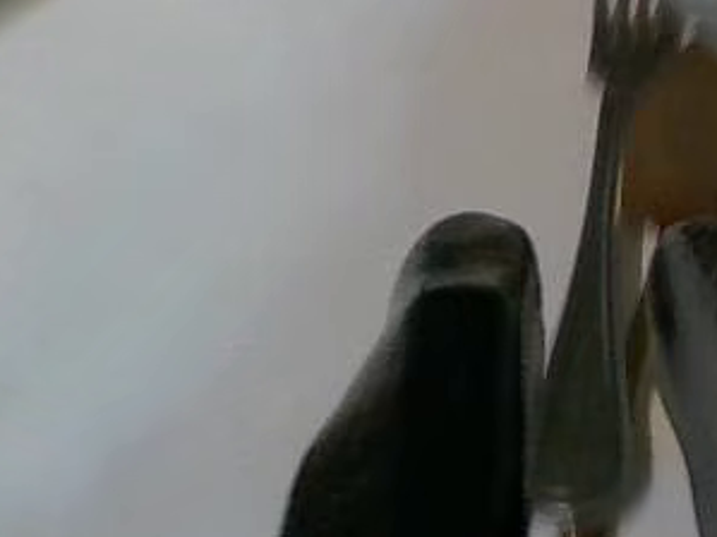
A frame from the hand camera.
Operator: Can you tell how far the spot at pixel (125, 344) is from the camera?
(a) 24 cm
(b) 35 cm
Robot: (a) 24 cm
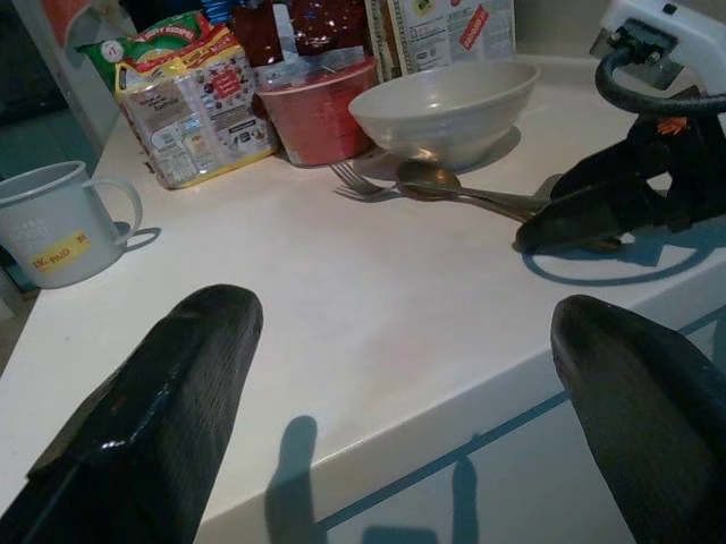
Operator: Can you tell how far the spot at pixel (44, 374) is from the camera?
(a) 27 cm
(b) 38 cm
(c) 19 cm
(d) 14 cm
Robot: (a) 27 cm
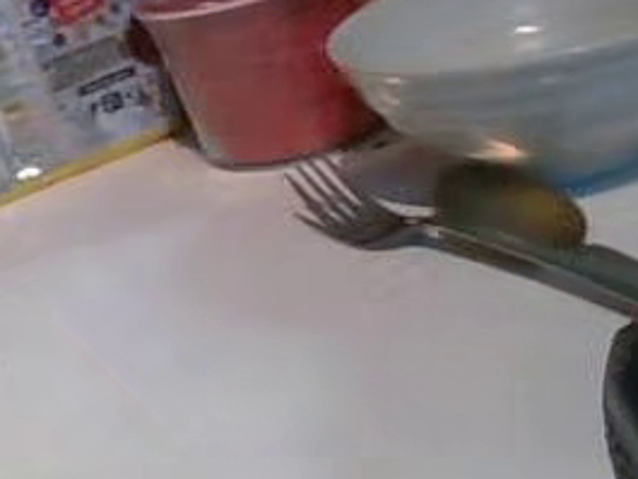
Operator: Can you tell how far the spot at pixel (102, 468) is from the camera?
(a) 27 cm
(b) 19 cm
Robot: (a) 27 cm
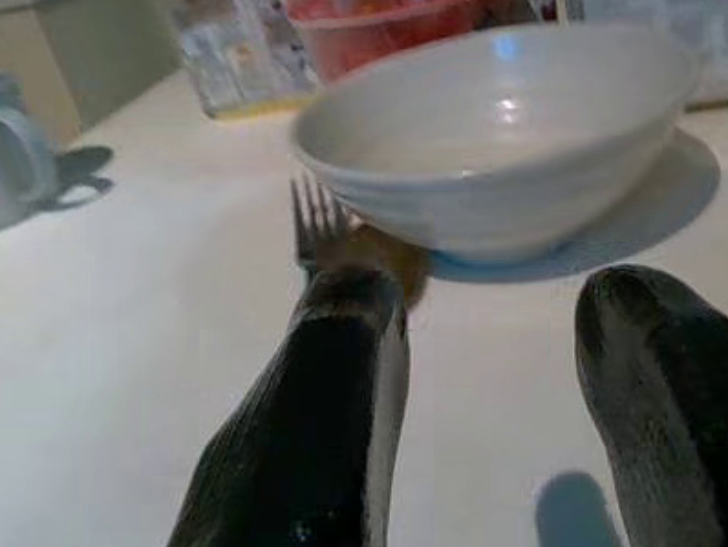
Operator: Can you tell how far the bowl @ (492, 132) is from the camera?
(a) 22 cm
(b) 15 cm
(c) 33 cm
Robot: (c) 33 cm
